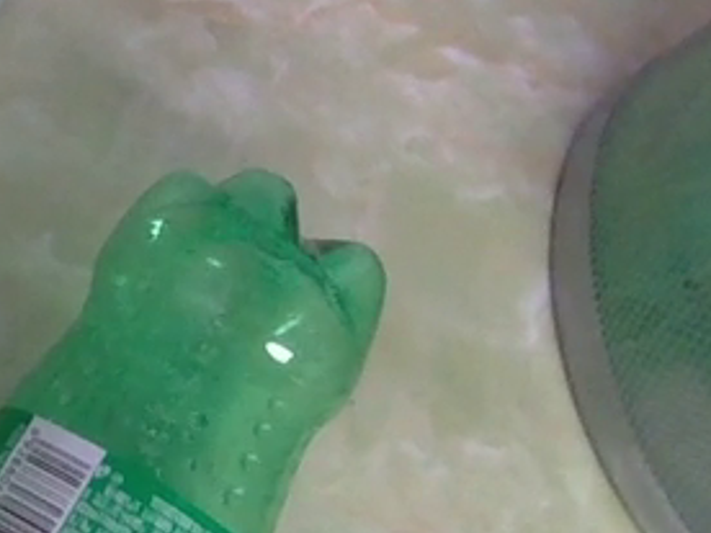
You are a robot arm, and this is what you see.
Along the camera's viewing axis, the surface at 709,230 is 280 millimetres out.
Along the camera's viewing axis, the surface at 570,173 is 338 millimetres out.
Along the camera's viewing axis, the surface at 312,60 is 301 millimetres out.
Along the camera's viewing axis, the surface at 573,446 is 312 millimetres out.
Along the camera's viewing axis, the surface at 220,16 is 287 millimetres out.
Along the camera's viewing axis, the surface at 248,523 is 190 millimetres out.
